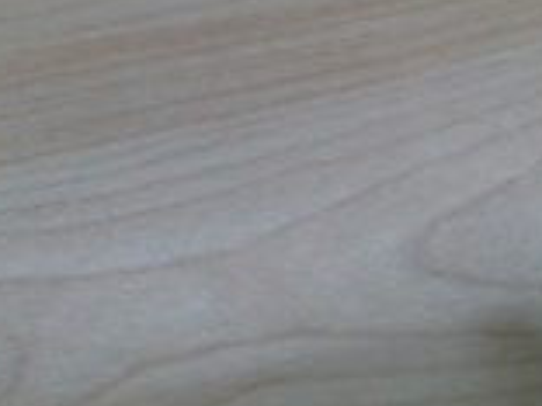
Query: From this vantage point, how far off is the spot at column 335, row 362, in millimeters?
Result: 104 mm.
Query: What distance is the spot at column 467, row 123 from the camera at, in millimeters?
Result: 123 mm.
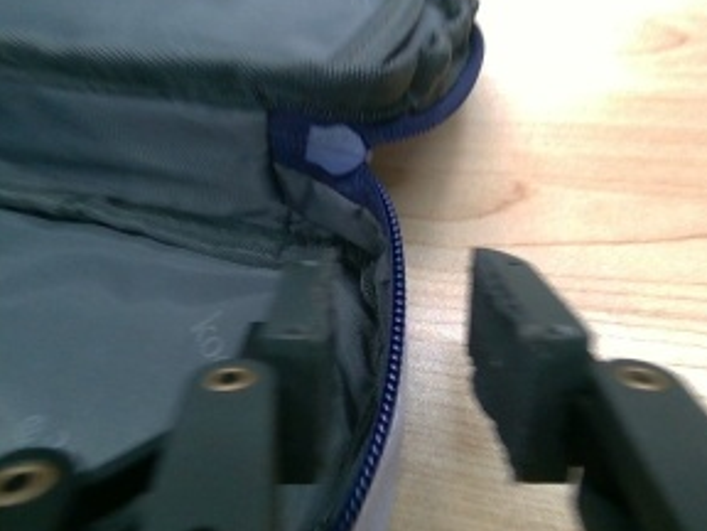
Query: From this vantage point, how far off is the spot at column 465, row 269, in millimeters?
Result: 138 mm.
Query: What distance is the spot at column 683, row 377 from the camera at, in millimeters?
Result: 122 mm.
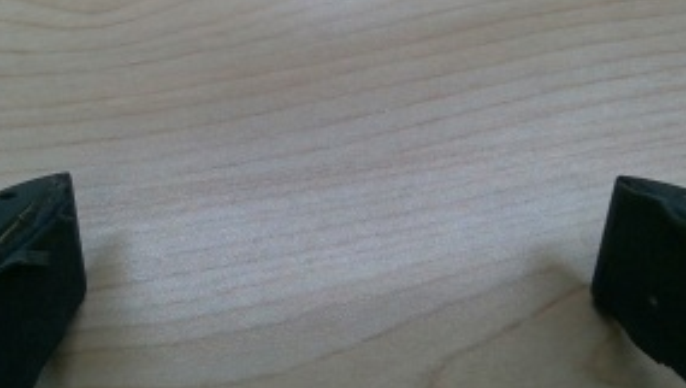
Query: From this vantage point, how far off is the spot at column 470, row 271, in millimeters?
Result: 103 mm.
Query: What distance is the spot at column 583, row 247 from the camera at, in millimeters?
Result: 108 mm.
